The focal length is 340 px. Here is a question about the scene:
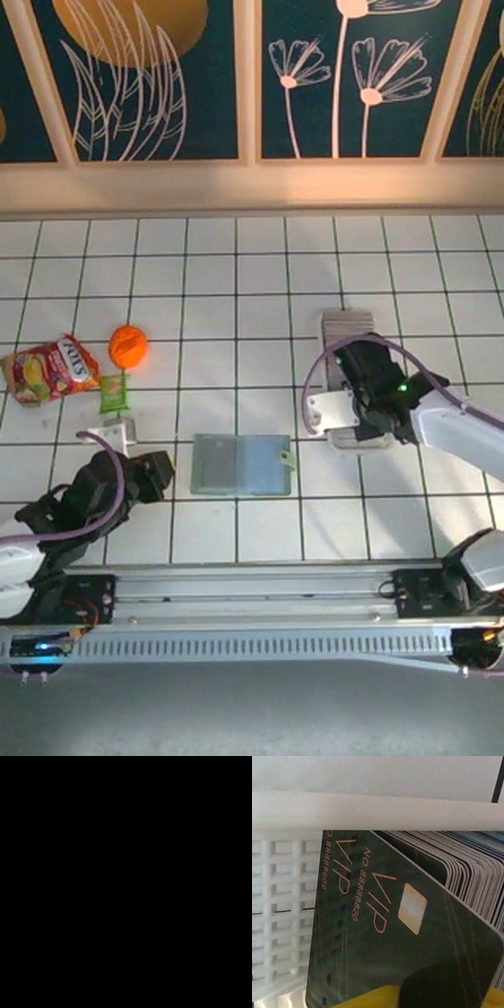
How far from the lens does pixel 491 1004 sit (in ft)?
0.241

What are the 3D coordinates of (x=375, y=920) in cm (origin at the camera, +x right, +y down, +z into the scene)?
(0.0, 1.0, 9.1)

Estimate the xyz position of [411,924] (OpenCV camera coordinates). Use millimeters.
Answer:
(8, 10, 79)

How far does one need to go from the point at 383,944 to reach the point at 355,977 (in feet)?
0.069

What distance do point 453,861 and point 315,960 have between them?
3.03 inches

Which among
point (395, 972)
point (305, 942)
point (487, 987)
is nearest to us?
point (487, 987)

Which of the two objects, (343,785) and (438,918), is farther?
(343,785)

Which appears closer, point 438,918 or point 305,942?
point 438,918

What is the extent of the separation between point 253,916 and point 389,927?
0.189ft

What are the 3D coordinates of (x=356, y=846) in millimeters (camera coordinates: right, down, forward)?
(-6, -10, 93)

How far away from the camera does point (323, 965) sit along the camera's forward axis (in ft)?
0.407

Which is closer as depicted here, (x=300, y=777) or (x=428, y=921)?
(x=428, y=921)

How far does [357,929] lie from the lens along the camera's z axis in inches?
3.92

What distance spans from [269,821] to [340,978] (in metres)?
0.062

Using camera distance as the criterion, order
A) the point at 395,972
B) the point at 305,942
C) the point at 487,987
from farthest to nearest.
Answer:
the point at 305,942
the point at 395,972
the point at 487,987

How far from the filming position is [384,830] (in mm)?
83

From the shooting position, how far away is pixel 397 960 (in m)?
0.085

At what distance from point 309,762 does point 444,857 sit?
0.188ft

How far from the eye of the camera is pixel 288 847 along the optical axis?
0.114 meters

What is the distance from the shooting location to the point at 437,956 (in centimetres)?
7.3

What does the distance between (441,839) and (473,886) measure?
16 millimetres

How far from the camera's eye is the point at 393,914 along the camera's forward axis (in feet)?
0.276

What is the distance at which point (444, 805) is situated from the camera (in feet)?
0.276
